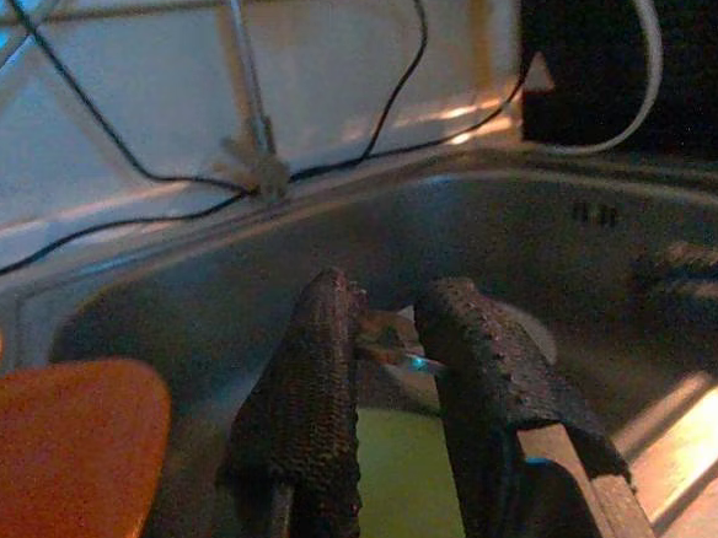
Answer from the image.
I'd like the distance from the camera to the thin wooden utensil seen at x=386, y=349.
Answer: 8.4 cm.
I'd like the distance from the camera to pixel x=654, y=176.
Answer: 43.8 cm.
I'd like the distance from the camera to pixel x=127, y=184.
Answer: 48.1 cm.
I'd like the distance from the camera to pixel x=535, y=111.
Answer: 56.4 cm.
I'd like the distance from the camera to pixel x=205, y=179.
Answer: 50.6 cm.
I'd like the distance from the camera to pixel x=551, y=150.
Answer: 55.3 cm.
